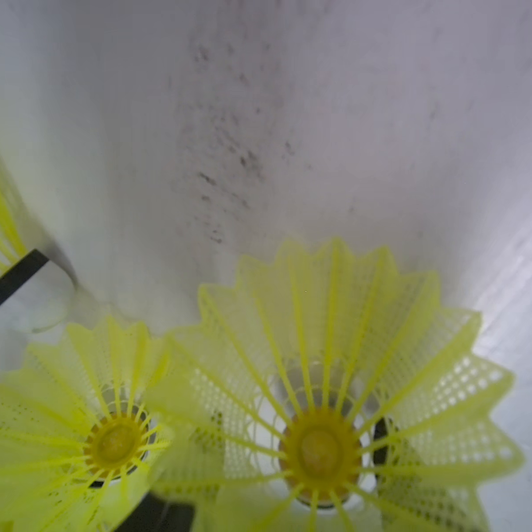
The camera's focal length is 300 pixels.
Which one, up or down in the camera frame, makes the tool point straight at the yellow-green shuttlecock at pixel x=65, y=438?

down

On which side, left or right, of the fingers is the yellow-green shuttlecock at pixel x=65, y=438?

left

